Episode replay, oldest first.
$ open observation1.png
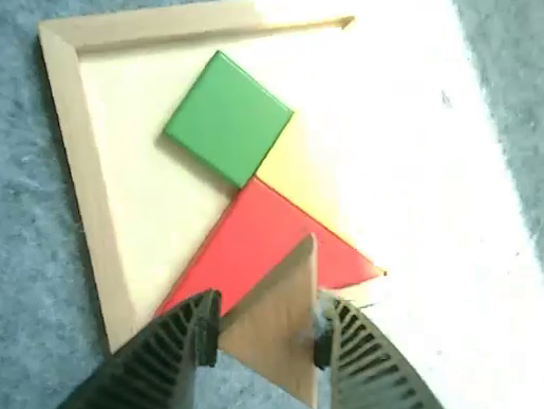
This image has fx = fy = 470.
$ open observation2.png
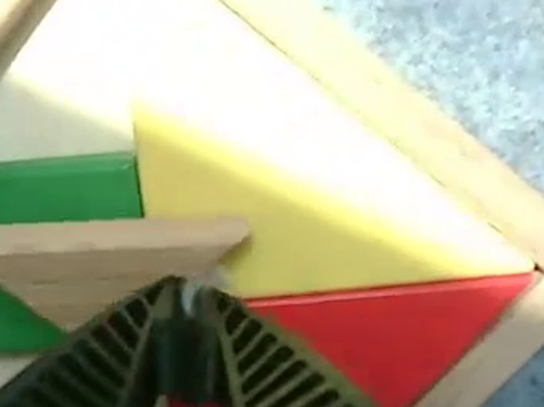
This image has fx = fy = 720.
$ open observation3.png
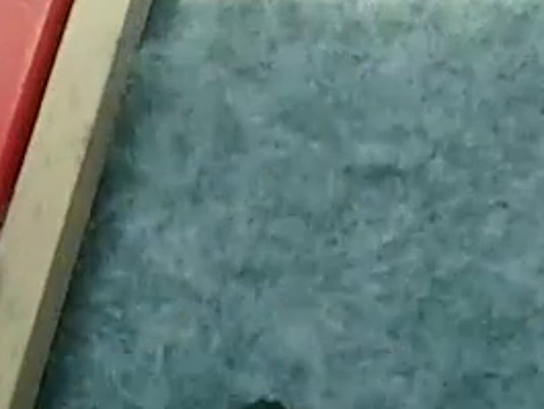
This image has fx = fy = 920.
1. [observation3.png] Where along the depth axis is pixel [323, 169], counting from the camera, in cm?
15.2 cm
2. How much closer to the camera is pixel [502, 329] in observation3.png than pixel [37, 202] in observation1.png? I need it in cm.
2.5 cm
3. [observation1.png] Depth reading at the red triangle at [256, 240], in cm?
17.9 cm
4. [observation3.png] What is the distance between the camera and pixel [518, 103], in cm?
15.2 cm
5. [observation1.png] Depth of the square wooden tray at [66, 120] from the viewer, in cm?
16.2 cm
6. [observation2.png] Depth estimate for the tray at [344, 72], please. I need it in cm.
12.2 cm
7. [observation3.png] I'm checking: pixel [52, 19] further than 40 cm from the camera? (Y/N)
N
